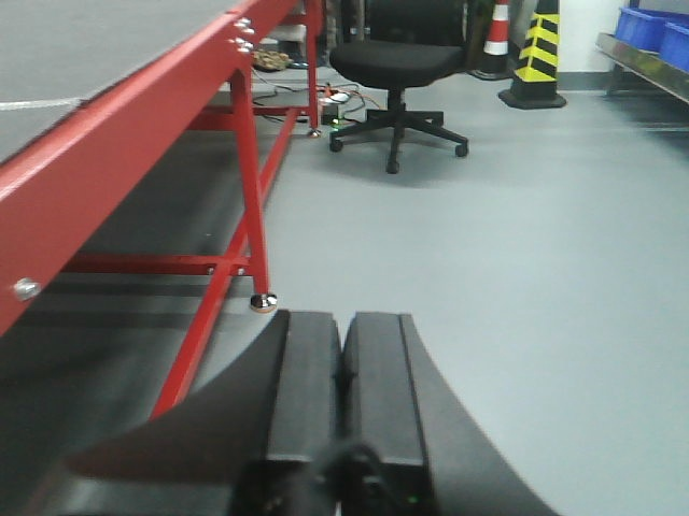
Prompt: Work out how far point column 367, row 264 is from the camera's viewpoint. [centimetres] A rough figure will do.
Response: 167

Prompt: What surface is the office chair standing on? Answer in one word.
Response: Floor

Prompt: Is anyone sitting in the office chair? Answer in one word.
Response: No

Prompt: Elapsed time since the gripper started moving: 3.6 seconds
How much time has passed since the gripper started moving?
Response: 3.6 seconds have passed since the gripper started moving.

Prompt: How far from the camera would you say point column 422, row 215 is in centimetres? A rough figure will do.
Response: 193

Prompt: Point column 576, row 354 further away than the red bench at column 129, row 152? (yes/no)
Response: Yes.

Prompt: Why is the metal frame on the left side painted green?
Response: The metal frame on the left is red, not green.

